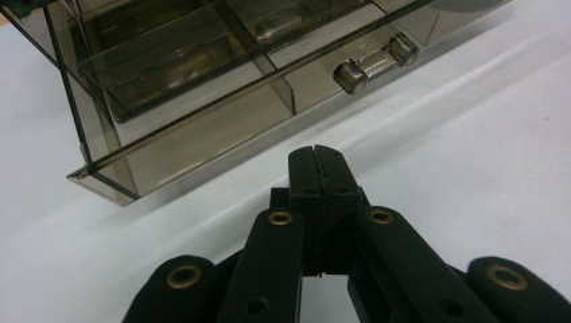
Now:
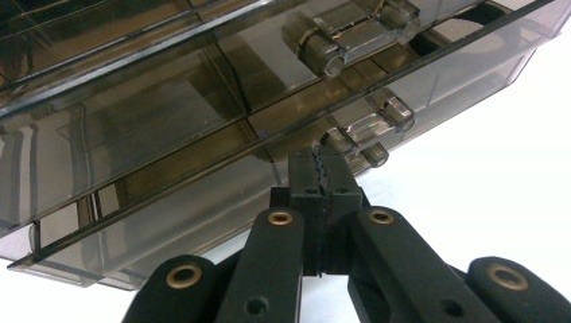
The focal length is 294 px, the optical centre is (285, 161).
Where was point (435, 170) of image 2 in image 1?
hidden
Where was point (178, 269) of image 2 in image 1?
on the gripper
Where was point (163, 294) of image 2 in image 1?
on the gripper
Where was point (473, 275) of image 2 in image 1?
on the gripper
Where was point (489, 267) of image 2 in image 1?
on the gripper
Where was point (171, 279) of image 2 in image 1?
on the gripper
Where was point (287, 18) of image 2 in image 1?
out of view
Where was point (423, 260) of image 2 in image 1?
on the gripper
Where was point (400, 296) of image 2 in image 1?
on the gripper
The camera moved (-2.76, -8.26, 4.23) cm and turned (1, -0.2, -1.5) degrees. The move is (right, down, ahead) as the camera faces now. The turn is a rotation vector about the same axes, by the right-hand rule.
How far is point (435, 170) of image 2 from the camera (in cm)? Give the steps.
Match in image 1: hidden, so can't triangulate
Depth ≈ 15.0 cm
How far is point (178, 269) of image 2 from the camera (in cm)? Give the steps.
Match in image 1: it moves with the camera, so can't triangulate
Depth ≈ 5.8 cm
